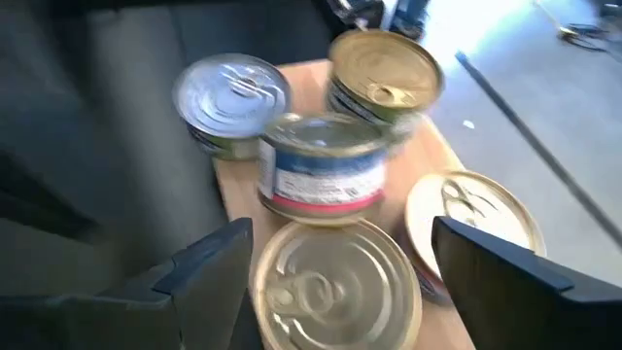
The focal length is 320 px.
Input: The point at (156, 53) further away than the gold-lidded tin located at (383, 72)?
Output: Yes.
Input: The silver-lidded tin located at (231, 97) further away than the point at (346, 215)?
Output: Yes.
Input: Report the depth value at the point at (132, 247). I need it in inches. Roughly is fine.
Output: About 10 in from the camera.
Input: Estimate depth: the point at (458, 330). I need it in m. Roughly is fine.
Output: I'd estimate 0.20 m.
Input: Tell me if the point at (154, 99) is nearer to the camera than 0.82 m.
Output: Yes.
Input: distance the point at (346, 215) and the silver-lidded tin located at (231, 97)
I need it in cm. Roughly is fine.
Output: ~13 cm
